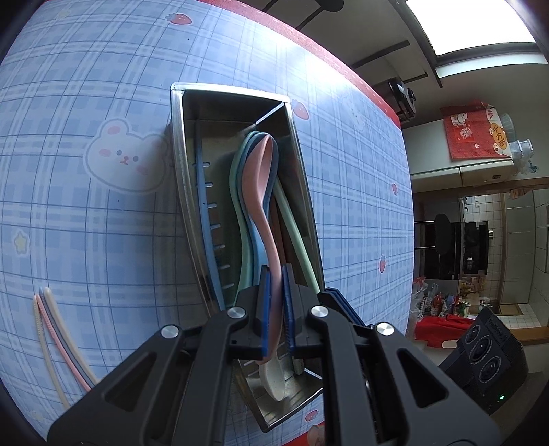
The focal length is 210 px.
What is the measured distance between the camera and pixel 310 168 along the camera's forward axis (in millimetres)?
223

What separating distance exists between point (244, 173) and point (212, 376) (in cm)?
10.8

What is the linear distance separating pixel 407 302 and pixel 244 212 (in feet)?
1.593

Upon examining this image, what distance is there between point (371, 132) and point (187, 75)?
1.039 ft

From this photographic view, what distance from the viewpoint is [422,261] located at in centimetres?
291.2

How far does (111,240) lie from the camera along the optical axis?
0.355 feet

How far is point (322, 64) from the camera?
26.3 centimetres

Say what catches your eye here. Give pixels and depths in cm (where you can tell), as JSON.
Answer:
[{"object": "checked counter", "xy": [86, 69]}, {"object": "pink spoon", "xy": [261, 178], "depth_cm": 12.8}, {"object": "steel tray", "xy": [178, 165], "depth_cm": 10.3}]

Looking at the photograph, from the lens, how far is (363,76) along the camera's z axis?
3.551 ft

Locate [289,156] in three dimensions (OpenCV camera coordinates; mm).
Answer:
(11, -49, 158)

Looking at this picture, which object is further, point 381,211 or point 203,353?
point 381,211

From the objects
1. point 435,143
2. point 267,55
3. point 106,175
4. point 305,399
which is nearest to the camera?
point 106,175

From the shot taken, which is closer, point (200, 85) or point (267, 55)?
point (200, 85)

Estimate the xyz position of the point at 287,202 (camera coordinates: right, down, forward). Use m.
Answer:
(0.010, -0.014, 0.166)

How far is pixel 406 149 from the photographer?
1.454m

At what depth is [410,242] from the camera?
16.41 inches

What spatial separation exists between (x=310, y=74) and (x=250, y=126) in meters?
0.154

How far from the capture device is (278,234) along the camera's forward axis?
0.574 feet
